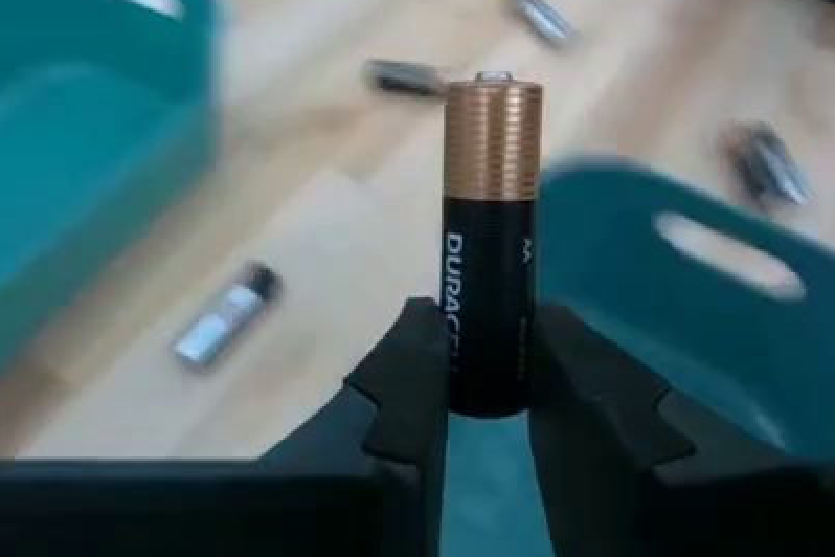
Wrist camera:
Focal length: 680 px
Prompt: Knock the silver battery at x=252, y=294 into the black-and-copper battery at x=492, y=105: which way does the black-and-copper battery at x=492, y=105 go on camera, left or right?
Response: right

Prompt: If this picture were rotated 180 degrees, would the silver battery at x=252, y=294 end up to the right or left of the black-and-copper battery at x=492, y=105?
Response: right

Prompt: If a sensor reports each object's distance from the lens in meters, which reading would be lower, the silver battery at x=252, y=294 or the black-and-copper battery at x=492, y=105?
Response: the black-and-copper battery

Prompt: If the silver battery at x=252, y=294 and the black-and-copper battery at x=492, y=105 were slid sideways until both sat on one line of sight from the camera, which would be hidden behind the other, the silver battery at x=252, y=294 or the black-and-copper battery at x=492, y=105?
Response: the silver battery

